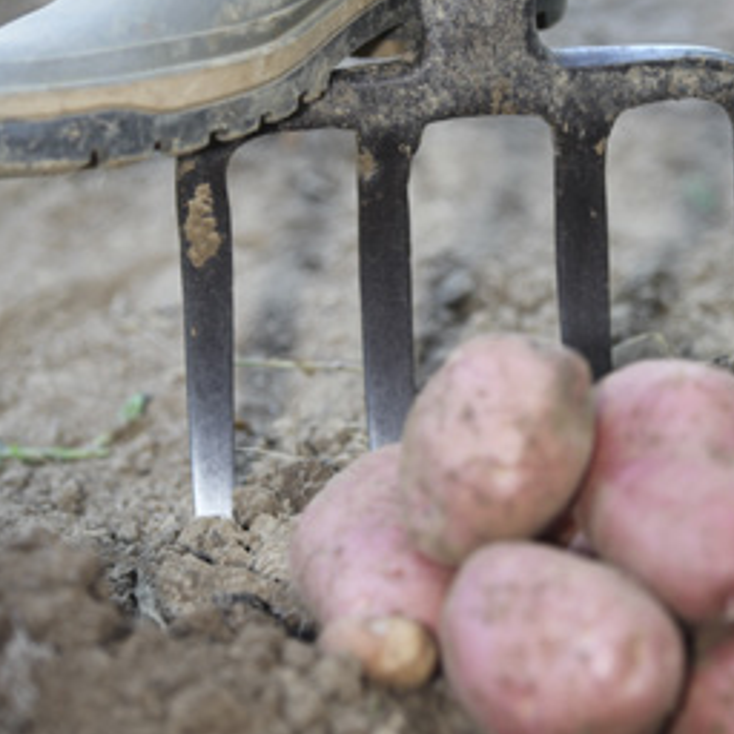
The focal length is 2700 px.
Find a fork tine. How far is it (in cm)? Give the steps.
Pixel: (207, 325)
Edges: (205, 150), (213, 514)
Span in the image = sqrt((213 - 205)^2 + (514 - 150)^2) = 364 px
Real span ≈ 13.5 cm
Depth = focal length * real span / span in the image = 2700 * 13.5 / 364 = 100.1 cm
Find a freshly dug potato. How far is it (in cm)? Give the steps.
Pixel: (560, 658)
Edges: (454, 583), (663, 726)
Span in the image = sqrt((663 - 454)^2 + (726 - 583)^2) = 253 px
Real span ≈ 7.4 cm
Depth = focal length * real span / span in the image = 2700 * 7.4 / 253 = 79.0 cm
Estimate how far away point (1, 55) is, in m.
0.936
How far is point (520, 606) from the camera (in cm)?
79.2
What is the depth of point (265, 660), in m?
0.842
